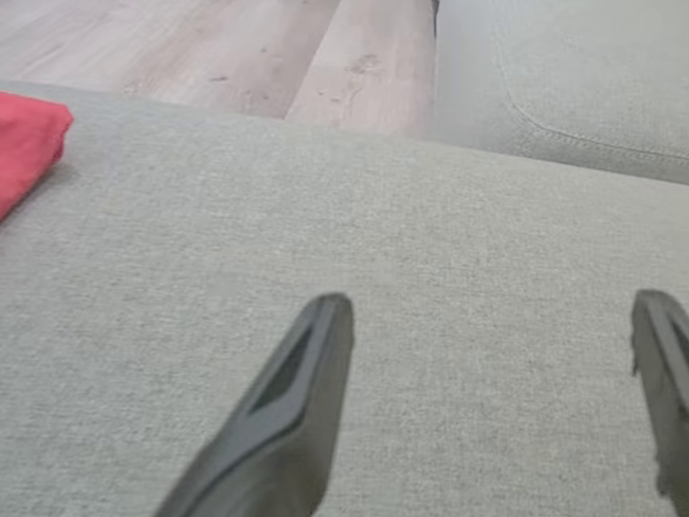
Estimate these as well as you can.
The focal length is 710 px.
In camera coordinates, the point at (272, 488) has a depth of 0.077 m.
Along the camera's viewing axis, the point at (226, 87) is 1.427 m out.
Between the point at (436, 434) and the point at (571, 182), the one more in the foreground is the point at (436, 434).
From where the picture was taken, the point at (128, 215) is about 0.355 m away.
